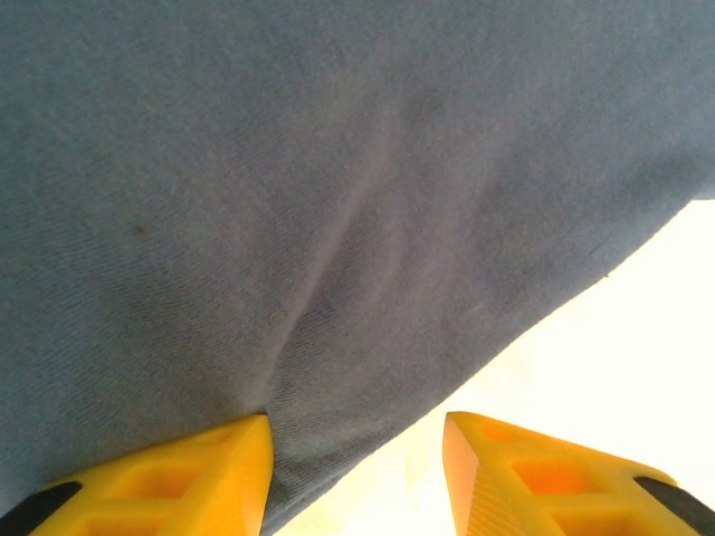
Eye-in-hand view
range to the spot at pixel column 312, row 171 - 8.2 centimetres
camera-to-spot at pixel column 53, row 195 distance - 6.5 centimetres
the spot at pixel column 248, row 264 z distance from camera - 8.0 centimetres
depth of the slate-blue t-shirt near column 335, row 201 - 8.6 centimetres
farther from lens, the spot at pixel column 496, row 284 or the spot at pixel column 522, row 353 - the spot at pixel column 522, row 353
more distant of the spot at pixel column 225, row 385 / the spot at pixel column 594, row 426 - the spot at pixel column 594, row 426
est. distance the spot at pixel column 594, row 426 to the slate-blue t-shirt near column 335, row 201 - 15.2 centimetres
